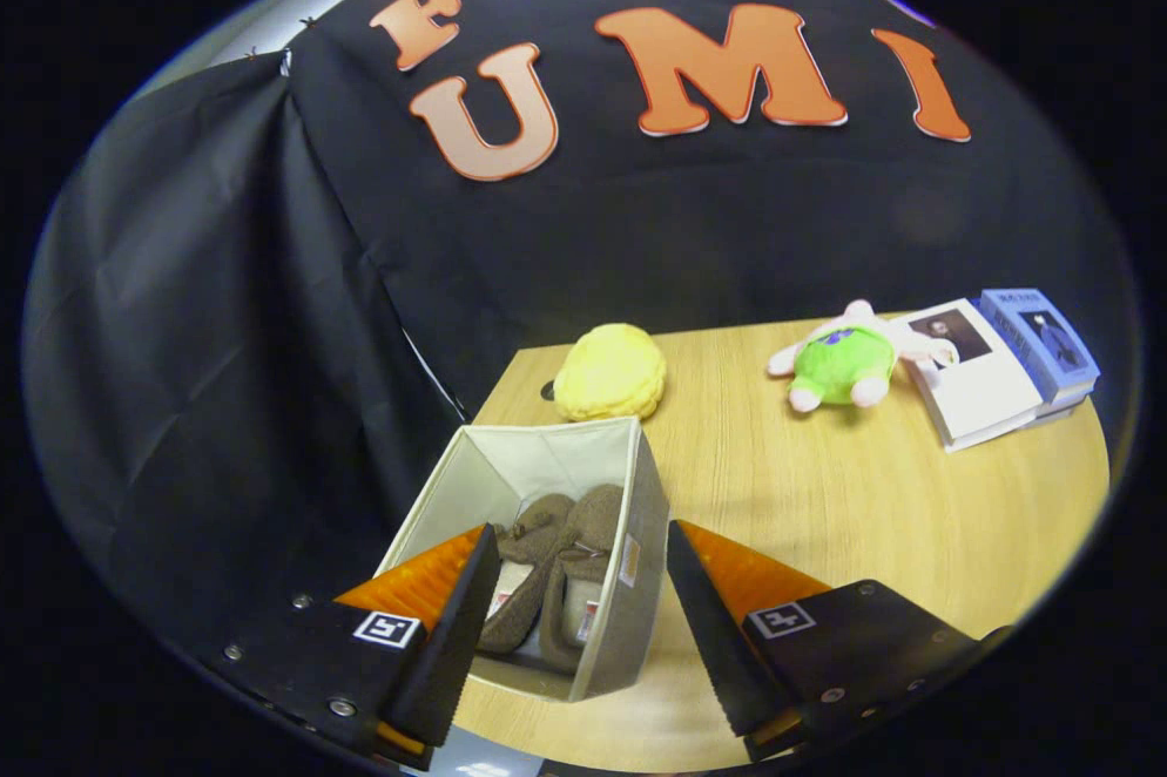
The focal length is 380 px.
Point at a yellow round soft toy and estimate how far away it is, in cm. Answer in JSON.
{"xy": [612, 376], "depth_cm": 49.5}
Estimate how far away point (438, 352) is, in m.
0.92
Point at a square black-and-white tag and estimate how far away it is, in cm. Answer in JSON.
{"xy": [388, 628], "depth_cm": 6.6}
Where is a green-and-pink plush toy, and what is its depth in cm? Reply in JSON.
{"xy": [842, 362], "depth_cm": 37.1}
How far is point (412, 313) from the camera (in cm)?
85.1
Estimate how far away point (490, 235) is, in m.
0.74
